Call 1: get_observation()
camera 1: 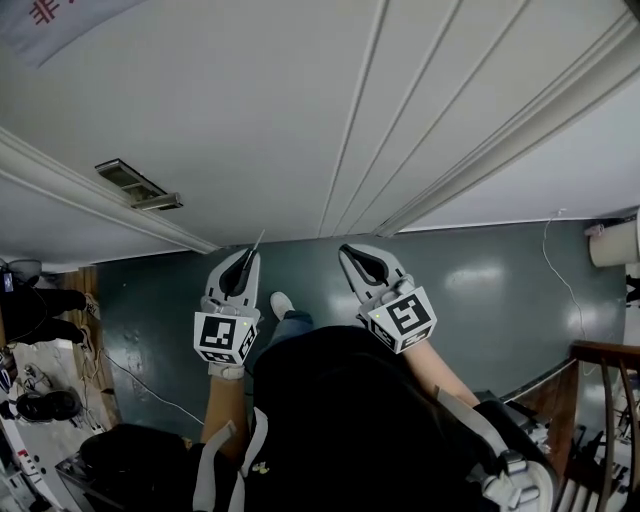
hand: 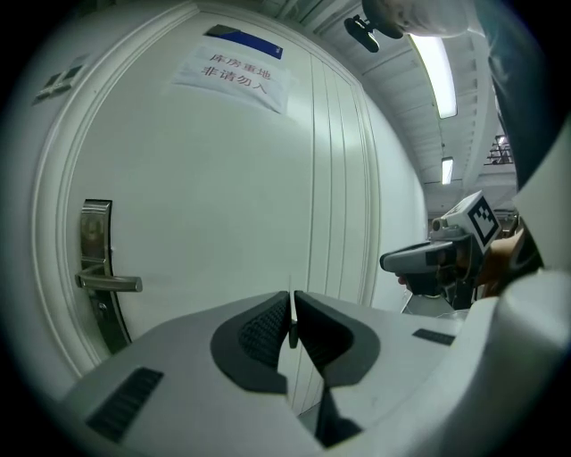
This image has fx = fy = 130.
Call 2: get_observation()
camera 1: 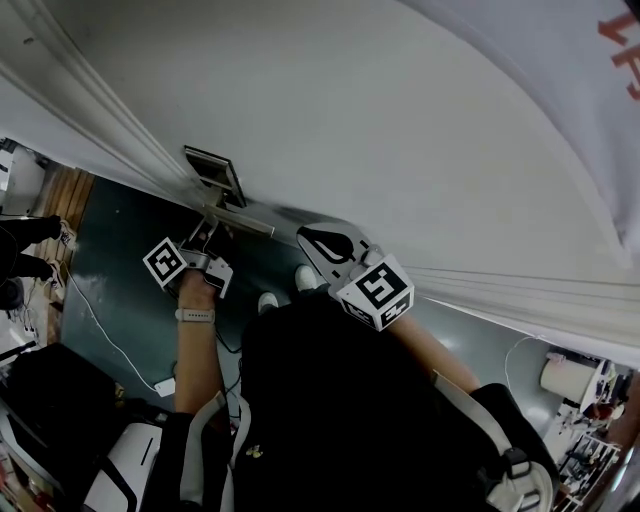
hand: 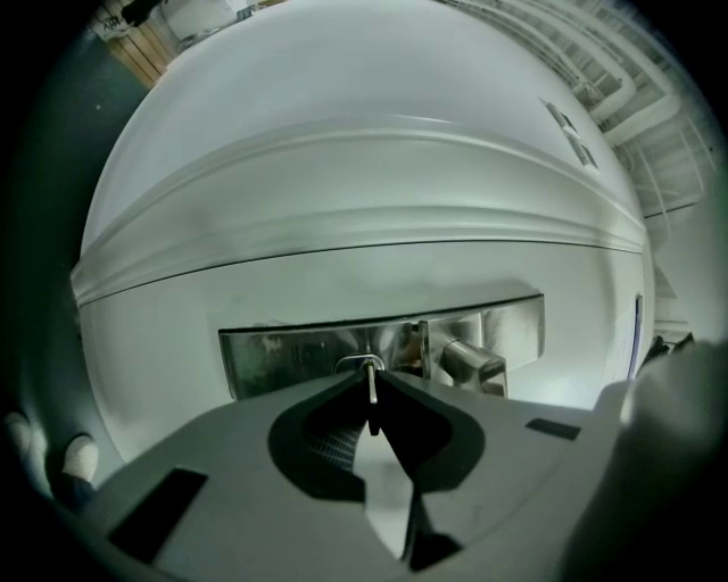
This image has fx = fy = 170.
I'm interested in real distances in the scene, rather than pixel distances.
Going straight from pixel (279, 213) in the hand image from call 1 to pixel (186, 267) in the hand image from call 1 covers 22 cm.
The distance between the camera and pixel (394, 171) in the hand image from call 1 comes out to 77 cm.
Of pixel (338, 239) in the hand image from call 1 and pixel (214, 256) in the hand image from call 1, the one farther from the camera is pixel (338, 239) in the hand image from call 1.
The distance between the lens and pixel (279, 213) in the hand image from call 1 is 31 cm.
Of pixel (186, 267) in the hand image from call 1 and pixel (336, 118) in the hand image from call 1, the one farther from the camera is pixel (336, 118) in the hand image from call 1.
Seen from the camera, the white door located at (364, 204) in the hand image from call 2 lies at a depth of 13 cm.
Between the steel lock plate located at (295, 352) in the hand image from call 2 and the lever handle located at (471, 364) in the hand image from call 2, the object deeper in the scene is the steel lock plate.
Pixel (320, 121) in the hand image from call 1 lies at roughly 39 cm from the camera.
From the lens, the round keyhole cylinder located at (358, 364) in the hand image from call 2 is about 13 cm away.
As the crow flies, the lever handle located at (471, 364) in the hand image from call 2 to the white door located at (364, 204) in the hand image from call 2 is 14 cm.
